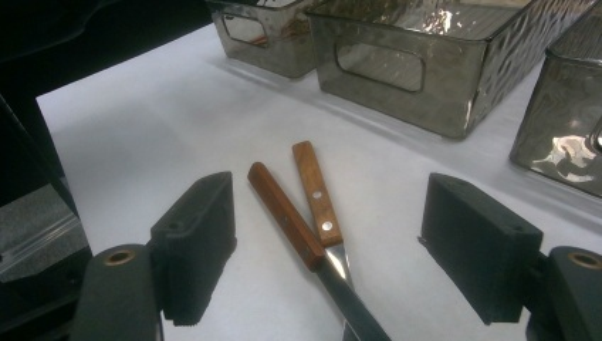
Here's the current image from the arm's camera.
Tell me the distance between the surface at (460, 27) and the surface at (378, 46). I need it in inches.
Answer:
It's about 7.7 inches.
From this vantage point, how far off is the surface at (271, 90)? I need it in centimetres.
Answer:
33.5 centimetres from the camera.
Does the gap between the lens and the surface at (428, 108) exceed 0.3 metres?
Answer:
No.
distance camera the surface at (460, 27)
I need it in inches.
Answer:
Roughly 13.9 inches from the viewpoint.
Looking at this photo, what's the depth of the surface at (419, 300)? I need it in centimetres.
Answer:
Roughly 15.6 centimetres from the viewpoint.
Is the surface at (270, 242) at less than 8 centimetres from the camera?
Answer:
No.
